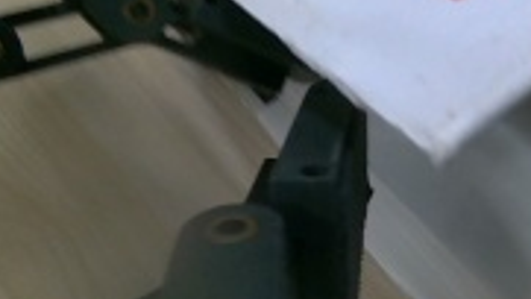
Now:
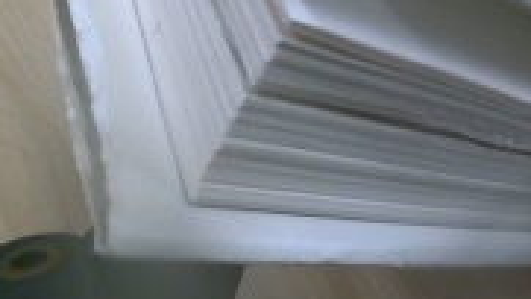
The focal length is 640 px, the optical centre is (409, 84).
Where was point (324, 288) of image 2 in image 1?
hidden
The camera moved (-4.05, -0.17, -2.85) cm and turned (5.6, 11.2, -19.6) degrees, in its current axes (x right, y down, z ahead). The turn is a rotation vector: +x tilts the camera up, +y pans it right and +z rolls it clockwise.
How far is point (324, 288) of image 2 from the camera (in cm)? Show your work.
Same point in image 1: hidden, so can't triangulate
Depth ≈ 17.0 cm
